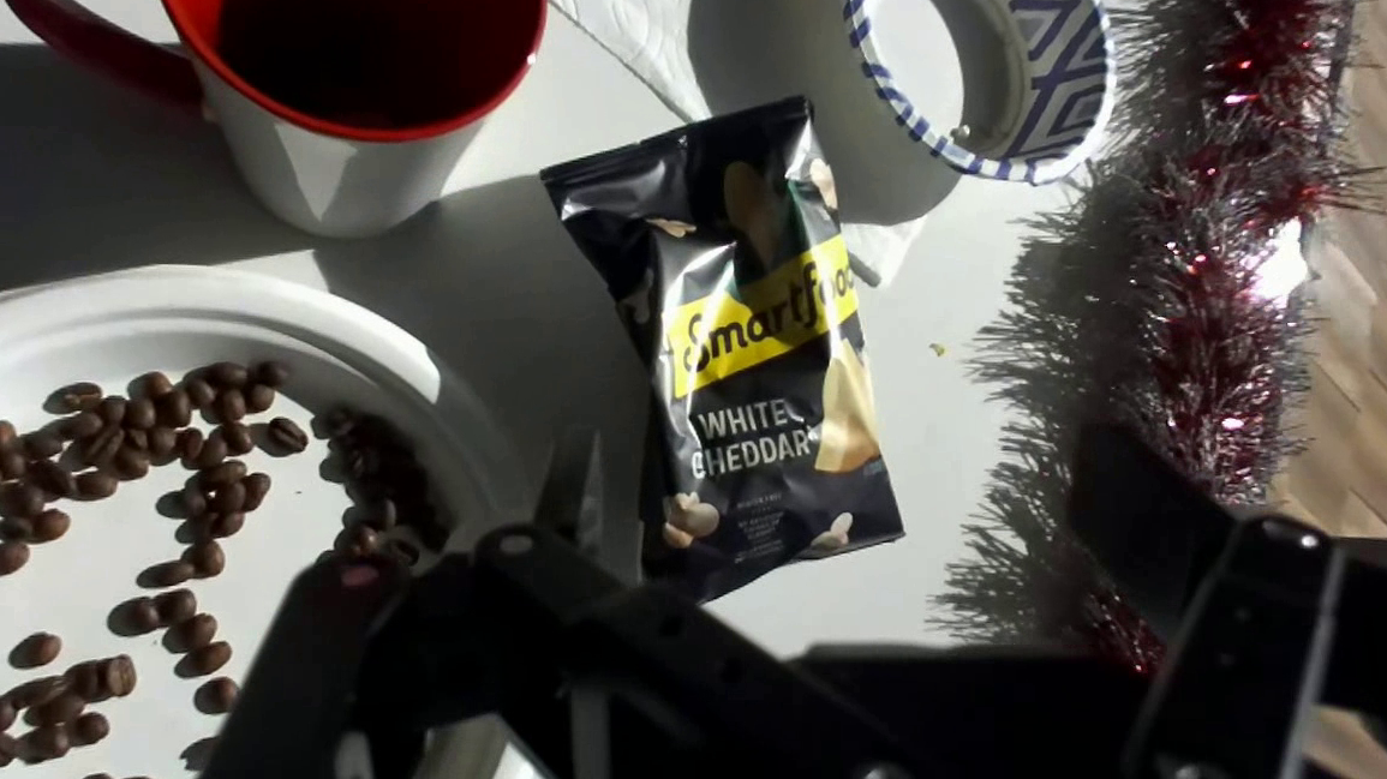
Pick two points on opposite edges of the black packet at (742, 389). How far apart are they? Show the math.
Physical span ≈ 15.3 cm
Edges: (674, 130), (788, 563)
Apparent span = √((788 - 674)² + (563 - 130)²) = 448 px
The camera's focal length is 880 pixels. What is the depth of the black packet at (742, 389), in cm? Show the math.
Distance from the camera = focal length · physical span / apparent span = 880 · 15.3 / 448 = 30.1 cm
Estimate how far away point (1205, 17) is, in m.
0.49
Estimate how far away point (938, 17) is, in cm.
41.4
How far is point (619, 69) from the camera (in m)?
0.35
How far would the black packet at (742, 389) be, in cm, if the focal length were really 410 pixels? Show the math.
Distance from the camera = focal length · physical span / apparent span = 410 · 15.3 / 448 = 14.0 cm
